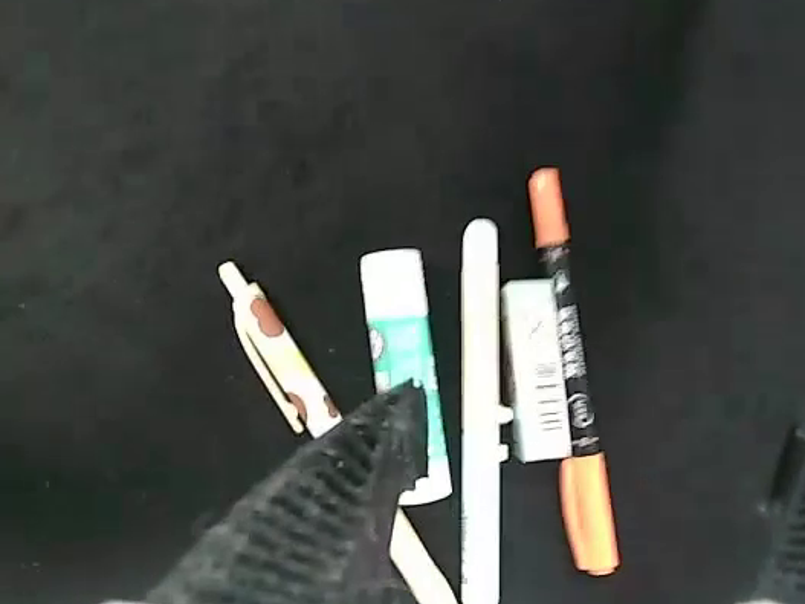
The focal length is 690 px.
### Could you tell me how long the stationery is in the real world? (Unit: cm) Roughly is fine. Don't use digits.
six centimetres

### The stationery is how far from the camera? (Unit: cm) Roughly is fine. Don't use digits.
twenty-three centimetres

